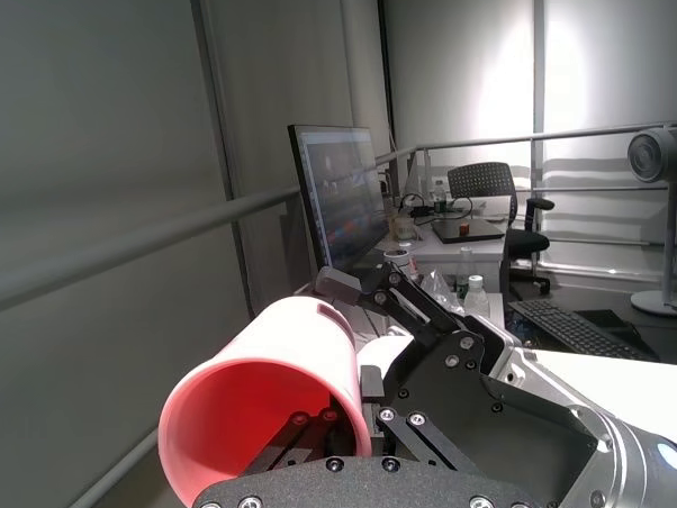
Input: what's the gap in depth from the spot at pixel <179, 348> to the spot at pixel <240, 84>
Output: Just about 0.29 meters.
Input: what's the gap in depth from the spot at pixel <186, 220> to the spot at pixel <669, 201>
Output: Just about 1.49 meters.
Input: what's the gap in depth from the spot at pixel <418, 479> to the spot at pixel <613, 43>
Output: Just about 2.39 meters.
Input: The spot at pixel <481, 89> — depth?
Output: Roughly 2.87 meters from the viewpoint.
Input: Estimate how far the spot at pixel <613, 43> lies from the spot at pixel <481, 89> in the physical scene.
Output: 0.74 meters or so.
